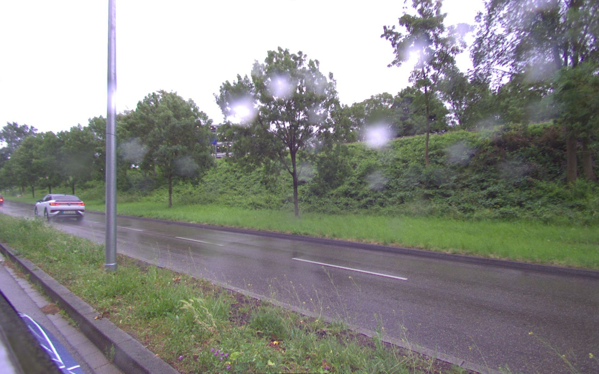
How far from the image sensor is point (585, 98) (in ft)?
27.9

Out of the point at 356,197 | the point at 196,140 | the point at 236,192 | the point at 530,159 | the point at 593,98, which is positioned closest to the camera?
the point at 593,98

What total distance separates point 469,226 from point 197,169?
19372 mm

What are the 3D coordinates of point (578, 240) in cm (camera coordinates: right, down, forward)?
(849, 159, 931)

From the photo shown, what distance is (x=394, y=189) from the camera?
1981cm

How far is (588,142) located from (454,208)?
6496 millimetres

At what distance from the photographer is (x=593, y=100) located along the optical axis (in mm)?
8540

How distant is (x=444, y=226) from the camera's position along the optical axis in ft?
41.5

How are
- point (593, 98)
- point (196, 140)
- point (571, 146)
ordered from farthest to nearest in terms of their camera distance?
point (196, 140) > point (571, 146) > point (593, 98)

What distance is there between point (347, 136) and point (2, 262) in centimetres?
1450

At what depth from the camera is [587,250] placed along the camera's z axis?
25.7ft

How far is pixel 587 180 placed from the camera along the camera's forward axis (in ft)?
43.9

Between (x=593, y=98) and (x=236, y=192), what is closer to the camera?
(x=593, y=98)

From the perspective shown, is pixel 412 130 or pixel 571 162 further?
pixel 412 130

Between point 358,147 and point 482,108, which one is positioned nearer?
point 482,108

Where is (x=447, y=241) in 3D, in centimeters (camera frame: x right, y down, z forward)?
(443, 156, 900)

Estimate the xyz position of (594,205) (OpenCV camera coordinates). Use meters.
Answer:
(11.94, 0.77, 12.41)

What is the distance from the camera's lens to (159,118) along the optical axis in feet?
85.5

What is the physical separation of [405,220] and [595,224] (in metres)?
6.67

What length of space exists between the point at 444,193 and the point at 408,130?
33123mm

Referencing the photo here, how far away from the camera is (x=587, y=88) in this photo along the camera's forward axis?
8.26 m

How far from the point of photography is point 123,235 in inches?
477

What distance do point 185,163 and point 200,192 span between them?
1003 cm
